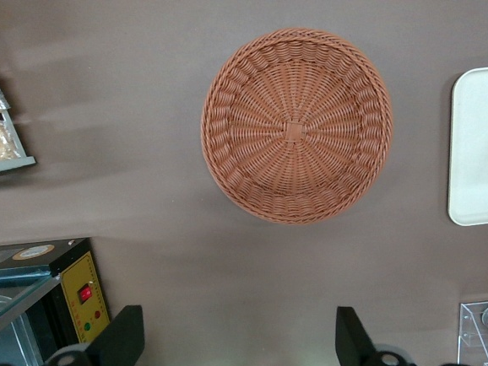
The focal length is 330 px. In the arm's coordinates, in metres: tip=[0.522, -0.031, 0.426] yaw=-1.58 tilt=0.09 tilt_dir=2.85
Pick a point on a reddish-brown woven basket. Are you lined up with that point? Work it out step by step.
Reddish-brown woven basket: at (296, 122)
Going straight down, the gripper lands at: (263, 178)
Offset right in the picture: about 0.055 m
Offset up in the picture: about 0.093 m
Picture right, in the arm's axes = (cos(yaw), sin(yaw)) = (cos(-1.58), sin(-1.58)) = (-0.009, -1.000)
Picture up, in the arm's axes = (-sin(yaw), cos(yaw)) = (1.000, -0.009)
Move = offset right * picture right + offset up * picture up = 0.055 * (-0.009, -1.000) + 0.093 * (1.000, -0.009) = (0.093, -0.056) m
Target = tip + move = (0.522, -0.031) + (0.093, -0.056) = (0.615, -0.087) m
Distance to move = sqrt(0.093^2 + (-0.056)^2) = 0.109 m
Lined up (within 0.02 m)? 0.109 >= 0.02, so no
